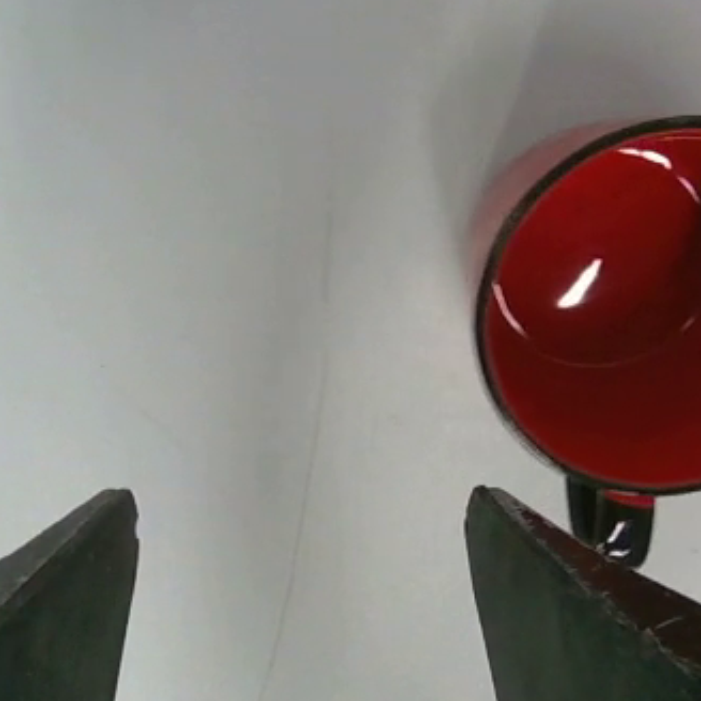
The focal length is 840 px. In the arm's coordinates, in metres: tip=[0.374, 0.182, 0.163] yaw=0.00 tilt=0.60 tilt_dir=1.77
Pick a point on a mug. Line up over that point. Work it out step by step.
Mug: at (674, 310)
Going straight down, the gripper lands at: (362, 331)
Offset right in the image ≈ 0.099 m
Offset up in the image ≈ 0.011 m
Image right, in the arm's axes = (cos(yaw), sin(yaw)) = (cos(0.00), sin(0.00)) = (1.000, 0.000)
Image up, in the arm's axes = (-sin(yaw), cos(yaw)) = (0.000, 1.000)
Move = offset right × image right + offset up × image up = 0.099 × (1.000, 0.000) + 0.011 × (0.000, 1.000) = (0.099, 0.011) m
New position = tip + move = (0.374, 0.182) + (0.099, 0.011) = (0.473, 0.193) m
Length of the move = √(0.099² + 0.011²) = 0.100 m
Lined up already (within 0.02 m)? 0.100 ≥ 0.02, so no
